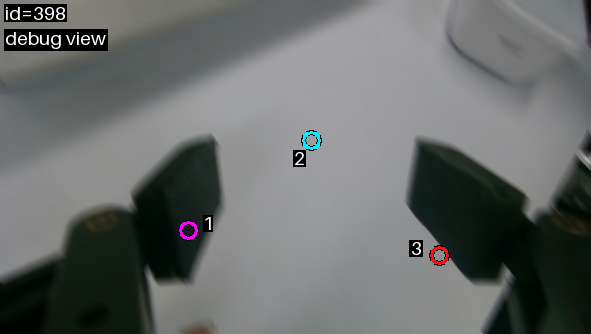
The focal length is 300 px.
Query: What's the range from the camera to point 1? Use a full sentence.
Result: Along the camera's viewing axis, point 1 is 8.1 cm out.
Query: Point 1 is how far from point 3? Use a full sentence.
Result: Going straight from point 3 to point 1 covers 20.2 cm.
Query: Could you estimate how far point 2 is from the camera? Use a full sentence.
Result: The range from the camera to point 2 is 22.7 cm.
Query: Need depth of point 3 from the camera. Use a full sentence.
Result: In camera coordinates, point 3 has a depth of 22.2 cm.
